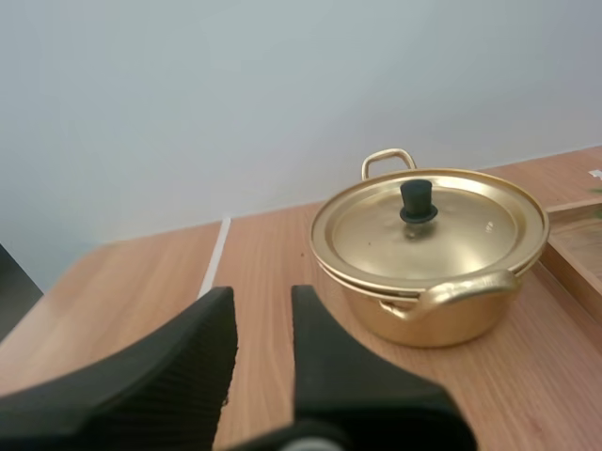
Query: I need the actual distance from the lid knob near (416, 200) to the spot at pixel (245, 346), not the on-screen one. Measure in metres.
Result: Straight line: 0.181 metres.
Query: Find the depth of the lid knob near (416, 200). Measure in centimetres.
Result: Around 26.7 centimetres.
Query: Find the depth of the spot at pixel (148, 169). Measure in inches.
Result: Estimated at 18.6 inches.
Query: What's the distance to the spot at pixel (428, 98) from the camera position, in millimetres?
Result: Estimated at 434 millimetres.
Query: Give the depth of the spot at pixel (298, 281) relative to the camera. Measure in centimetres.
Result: Close to 36.6 centimetres.
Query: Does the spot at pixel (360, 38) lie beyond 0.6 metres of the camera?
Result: Nope
